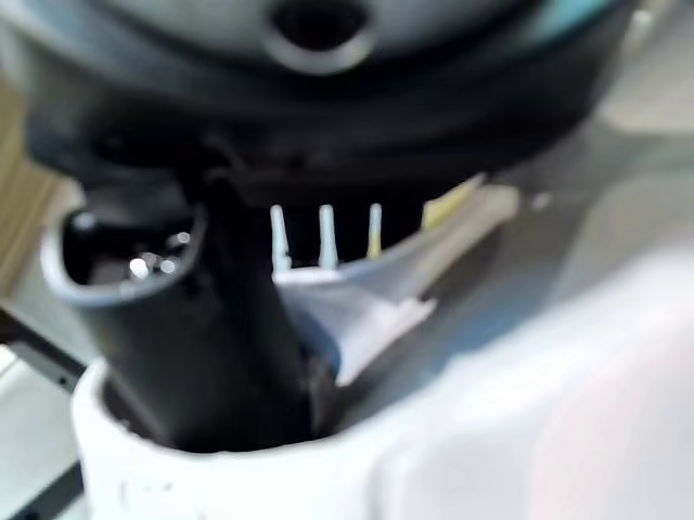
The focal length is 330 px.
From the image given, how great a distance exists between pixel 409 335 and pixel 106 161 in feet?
0.266

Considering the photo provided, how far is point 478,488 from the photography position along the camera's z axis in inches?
2.42

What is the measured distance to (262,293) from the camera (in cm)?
6.7

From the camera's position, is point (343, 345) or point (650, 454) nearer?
point (650, 454)

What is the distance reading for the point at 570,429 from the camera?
0.221 ft

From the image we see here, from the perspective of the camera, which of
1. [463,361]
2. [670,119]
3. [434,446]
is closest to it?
[434,446]

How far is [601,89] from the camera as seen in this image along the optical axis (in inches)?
2.18

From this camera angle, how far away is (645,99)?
0.389ft

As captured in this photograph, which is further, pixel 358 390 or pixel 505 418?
pixel 358 390

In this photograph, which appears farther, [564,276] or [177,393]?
[564,276]

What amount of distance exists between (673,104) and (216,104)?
15.5 centimetres

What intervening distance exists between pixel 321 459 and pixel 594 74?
80mm

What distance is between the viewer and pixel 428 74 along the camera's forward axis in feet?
0.156

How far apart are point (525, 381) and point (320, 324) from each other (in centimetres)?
5.3

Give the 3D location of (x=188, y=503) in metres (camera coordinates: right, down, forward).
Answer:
(-0.030, 0.044, 0.060)

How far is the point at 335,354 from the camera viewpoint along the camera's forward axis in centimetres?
9.6

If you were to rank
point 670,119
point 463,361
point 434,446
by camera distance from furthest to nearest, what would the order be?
point 670,119
point 463,361
point 434,446

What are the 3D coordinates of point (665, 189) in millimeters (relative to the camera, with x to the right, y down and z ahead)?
(102, -26, 104)

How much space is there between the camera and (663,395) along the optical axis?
70mm

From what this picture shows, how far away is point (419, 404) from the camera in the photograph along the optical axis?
7.1 centimetres

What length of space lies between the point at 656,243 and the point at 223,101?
11.5cm

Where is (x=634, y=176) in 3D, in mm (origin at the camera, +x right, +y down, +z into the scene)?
(98, -32, 112)

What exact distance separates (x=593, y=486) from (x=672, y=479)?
0.050 ft
